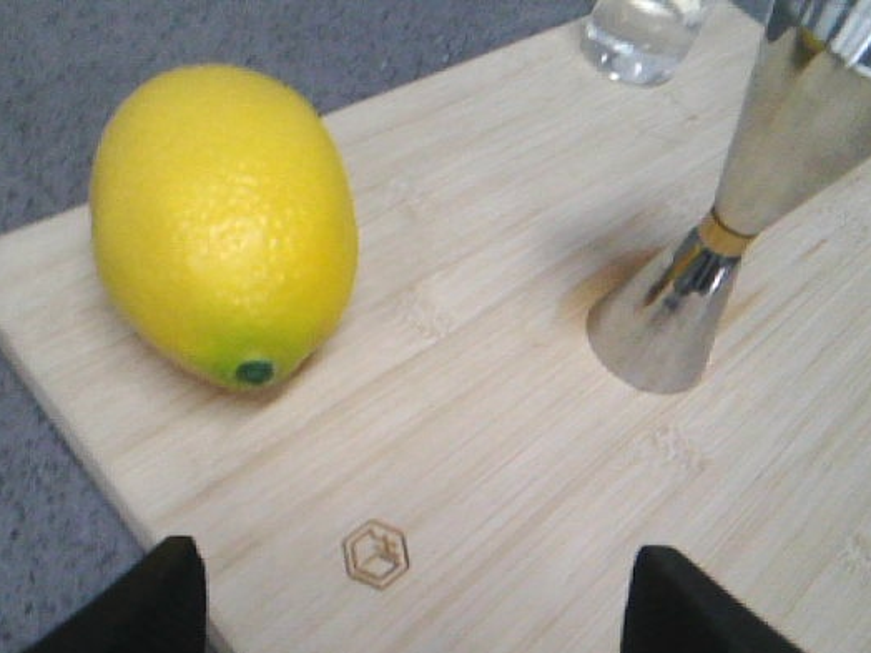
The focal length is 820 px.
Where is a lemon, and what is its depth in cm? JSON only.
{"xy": [220, 198], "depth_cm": 18.8}
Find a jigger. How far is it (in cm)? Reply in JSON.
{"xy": [851, 73], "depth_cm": 16.9}
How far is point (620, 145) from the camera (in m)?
0.332
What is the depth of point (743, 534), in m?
0.236
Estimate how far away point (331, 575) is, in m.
0.201
